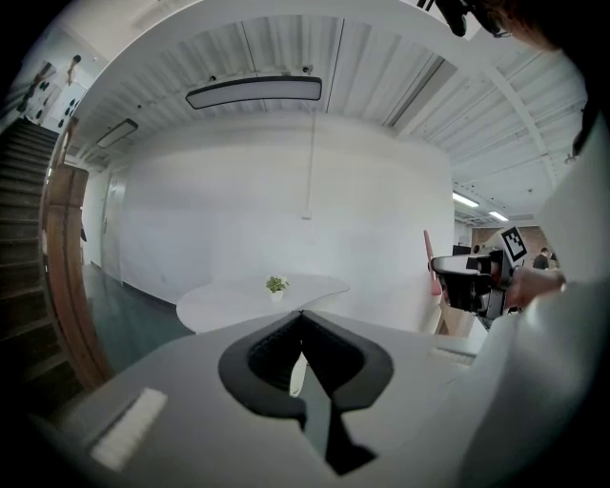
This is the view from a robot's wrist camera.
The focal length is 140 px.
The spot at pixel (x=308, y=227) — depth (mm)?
That's 1396 millimeters.
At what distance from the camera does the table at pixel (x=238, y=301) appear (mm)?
I'd say 673 millimeters.
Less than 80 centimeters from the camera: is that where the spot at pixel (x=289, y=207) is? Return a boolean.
False
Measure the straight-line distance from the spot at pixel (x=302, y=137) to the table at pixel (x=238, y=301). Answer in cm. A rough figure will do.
Around 166 centimeters.
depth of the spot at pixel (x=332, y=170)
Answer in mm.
1394 millimeters, roughly.
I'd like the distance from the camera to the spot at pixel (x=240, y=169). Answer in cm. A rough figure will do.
138 centimeters or so.
